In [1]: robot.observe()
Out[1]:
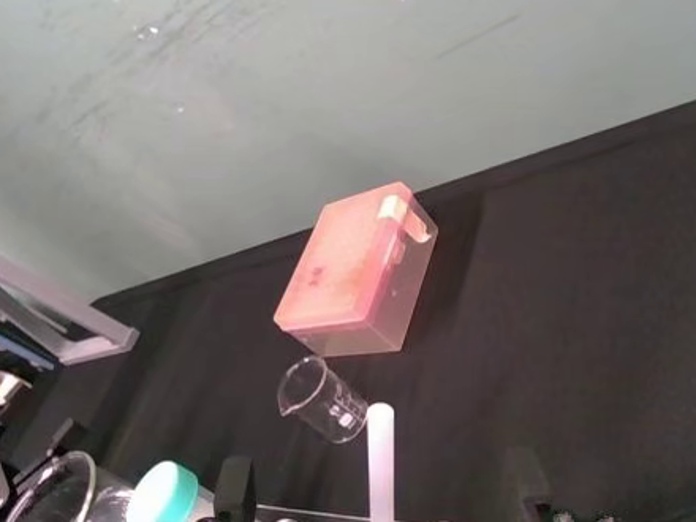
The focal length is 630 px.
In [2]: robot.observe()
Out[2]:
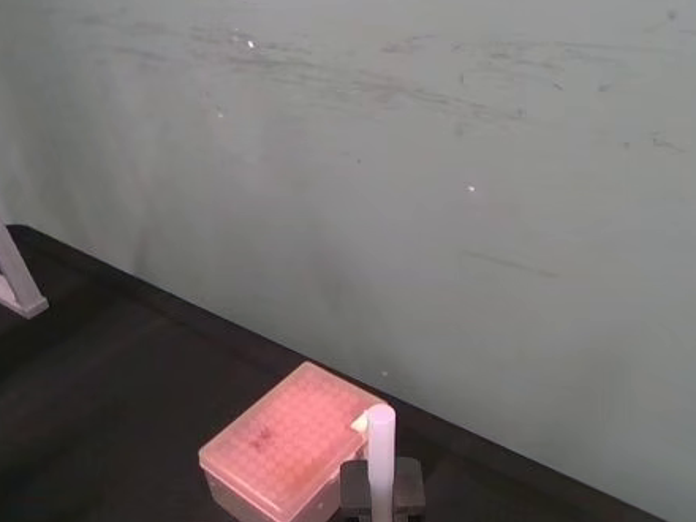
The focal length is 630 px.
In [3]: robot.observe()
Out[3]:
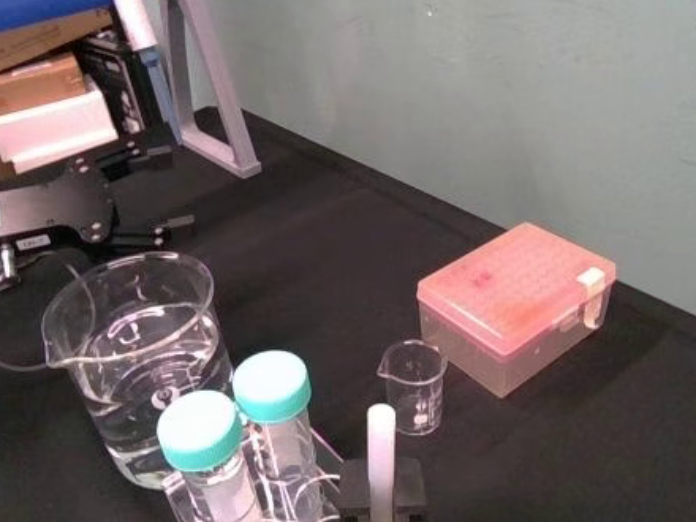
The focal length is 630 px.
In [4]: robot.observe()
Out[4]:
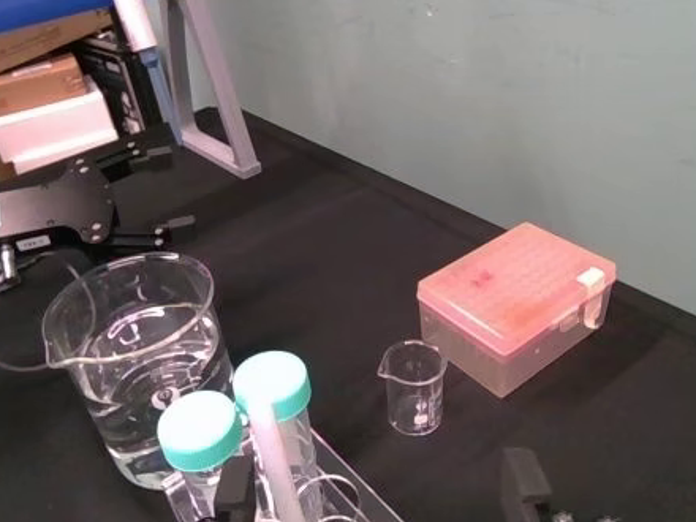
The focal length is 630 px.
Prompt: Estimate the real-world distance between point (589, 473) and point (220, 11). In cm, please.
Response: 130.7cm

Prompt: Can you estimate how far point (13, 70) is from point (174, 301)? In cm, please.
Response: 164.9cm

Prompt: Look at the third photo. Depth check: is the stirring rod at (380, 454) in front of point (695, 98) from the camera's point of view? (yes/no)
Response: yes

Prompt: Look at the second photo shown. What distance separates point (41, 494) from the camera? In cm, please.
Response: 47.3cm

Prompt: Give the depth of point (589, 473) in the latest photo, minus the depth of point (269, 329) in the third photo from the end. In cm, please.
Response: -76.1cm

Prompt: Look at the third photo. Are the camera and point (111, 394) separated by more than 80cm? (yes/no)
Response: no

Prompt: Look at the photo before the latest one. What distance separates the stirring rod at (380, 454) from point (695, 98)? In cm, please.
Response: 66.2cm

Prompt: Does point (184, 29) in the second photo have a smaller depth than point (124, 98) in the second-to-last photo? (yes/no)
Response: yes

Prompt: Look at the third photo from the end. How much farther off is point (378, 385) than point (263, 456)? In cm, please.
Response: 58.8cm

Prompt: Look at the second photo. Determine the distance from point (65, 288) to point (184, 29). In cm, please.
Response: 40.5cm

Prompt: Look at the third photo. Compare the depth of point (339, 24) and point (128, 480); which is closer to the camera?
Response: point (128, 480)

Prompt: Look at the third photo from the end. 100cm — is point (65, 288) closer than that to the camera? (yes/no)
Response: yes

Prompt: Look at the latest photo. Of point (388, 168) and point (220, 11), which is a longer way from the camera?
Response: point (220, 11)

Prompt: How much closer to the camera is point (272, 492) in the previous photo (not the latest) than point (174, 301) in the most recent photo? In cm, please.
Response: 8.6cm

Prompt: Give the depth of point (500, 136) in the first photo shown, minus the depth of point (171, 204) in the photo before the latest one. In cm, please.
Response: 14.0cm

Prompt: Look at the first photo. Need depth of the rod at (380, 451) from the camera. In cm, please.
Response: 16.5cm

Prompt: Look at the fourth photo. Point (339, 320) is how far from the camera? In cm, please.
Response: 49.7cm

